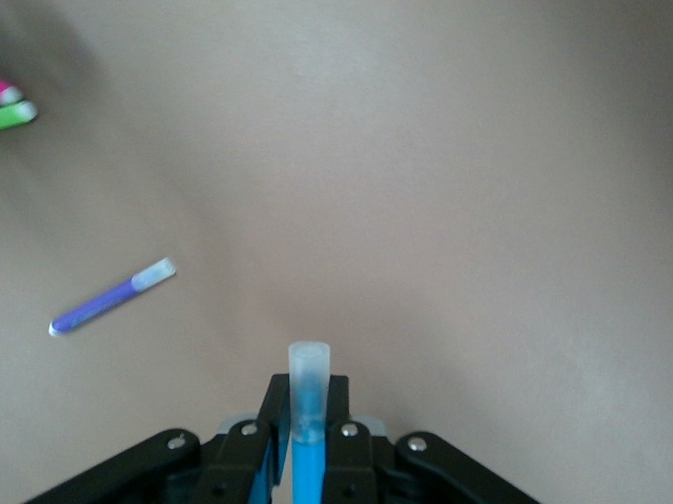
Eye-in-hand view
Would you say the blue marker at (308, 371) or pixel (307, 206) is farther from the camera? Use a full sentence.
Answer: Measured from the camera, the farther of the blue marker at (308, 371) and pixel (307, 206) is pixel (307, 206).
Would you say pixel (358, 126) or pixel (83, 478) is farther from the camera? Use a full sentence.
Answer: Measured from the camera, the farther of pixel (358, 126) and pixel (83, 478) is pixel (358, 126).
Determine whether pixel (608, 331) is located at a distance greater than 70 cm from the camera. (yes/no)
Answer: no
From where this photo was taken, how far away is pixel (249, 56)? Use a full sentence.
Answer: In camera coordinates, pixel (249, 56) has a depth of 34.0 cm.
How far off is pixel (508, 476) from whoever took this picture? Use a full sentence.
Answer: The camera is separated from pixel (508, 476) by 35.2 cm.
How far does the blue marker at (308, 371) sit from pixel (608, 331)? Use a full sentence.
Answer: The blue marker at (308, 371) lies at a distance from pixel (608, 331) of about 29.7 cm.
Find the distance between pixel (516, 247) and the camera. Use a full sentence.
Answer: Seen from the camera, pixel (516, 247) lies at a depth of 33.3 cm.
